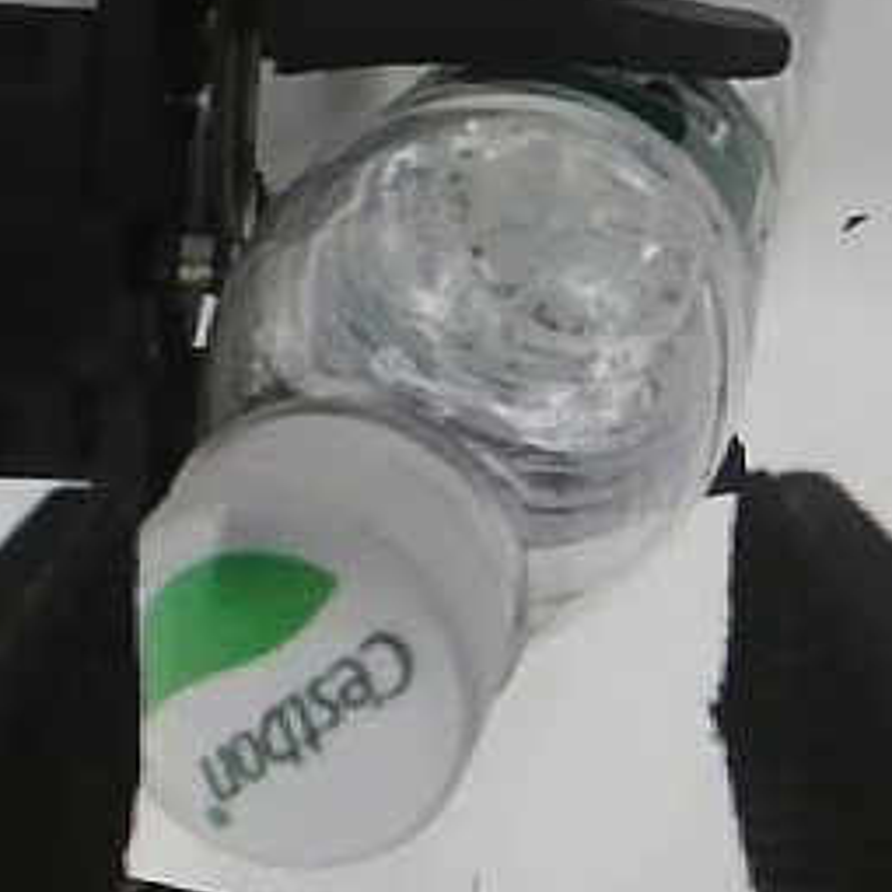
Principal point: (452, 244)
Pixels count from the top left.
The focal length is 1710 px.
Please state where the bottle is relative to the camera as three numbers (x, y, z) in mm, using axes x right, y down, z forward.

(4, 9, 189)

